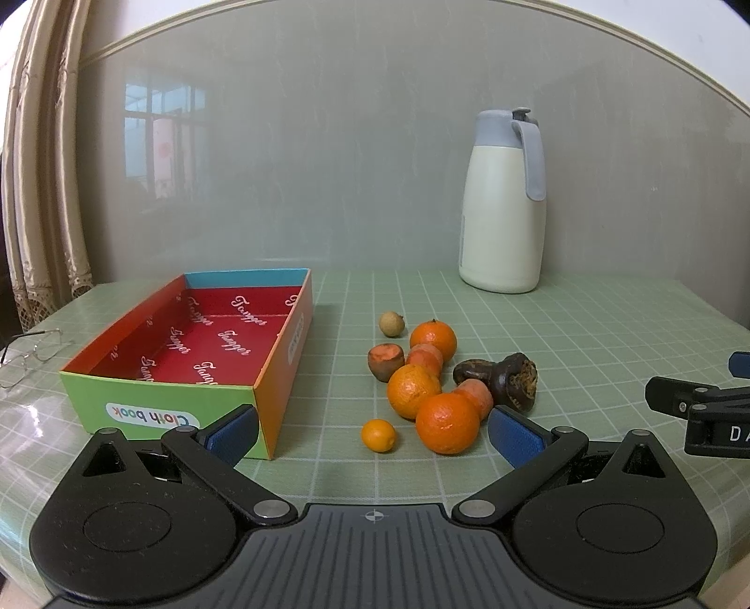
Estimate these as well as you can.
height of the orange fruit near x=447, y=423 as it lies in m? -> 0.037
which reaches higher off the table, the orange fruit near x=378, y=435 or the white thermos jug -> white thermos jug
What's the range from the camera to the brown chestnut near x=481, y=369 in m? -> 0.256
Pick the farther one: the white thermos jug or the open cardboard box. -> white thermos jug
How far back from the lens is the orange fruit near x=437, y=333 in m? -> 0.308
